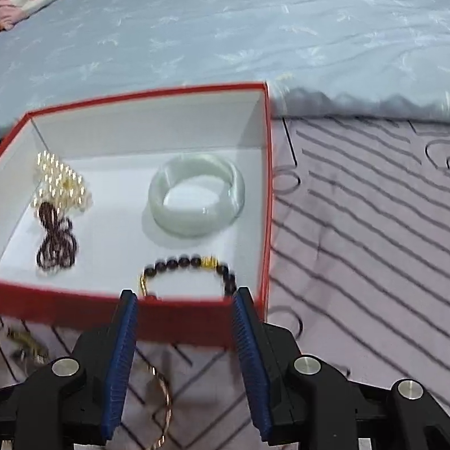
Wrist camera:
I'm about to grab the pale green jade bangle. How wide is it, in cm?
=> 6.9
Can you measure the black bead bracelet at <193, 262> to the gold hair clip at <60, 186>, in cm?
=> 13.3
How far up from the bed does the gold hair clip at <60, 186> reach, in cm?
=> 2.6
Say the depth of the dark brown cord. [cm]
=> 26.5
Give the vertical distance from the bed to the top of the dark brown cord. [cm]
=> 2.3
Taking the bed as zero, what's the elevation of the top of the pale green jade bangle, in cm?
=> 1.8
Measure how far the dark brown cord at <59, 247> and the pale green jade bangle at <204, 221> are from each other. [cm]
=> 11.8
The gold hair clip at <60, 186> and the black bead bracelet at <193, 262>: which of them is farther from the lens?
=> gold hair clip
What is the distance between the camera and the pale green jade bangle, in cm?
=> 24.0
